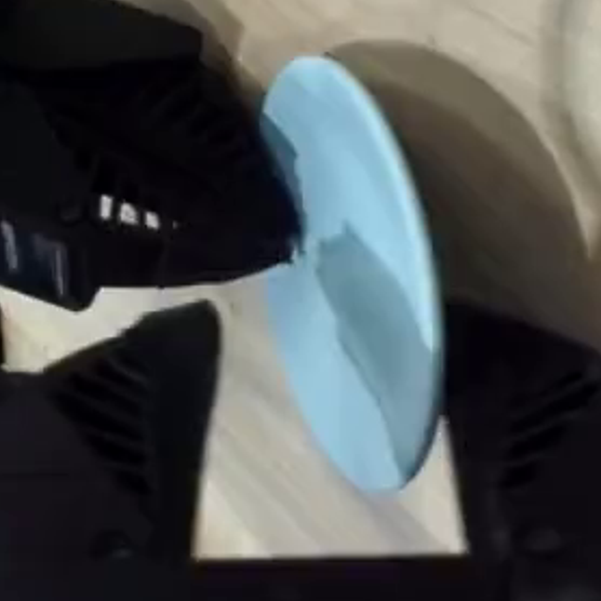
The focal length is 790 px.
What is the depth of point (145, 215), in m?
0.218
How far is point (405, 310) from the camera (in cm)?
17.4
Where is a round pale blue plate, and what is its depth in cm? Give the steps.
Position in the image: (351, 295)
Edge pixels: (309, 56), (388, 490)
Size in pixels = sqrt((388 - 309)^2 + (490 - 56)^2) = 441 px
True size: about 10.7 cm
Distance from the camera = focal length * true size / size in pixels = 790 * 10.7 / 441 = 19.2 cm
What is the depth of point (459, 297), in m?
0.219
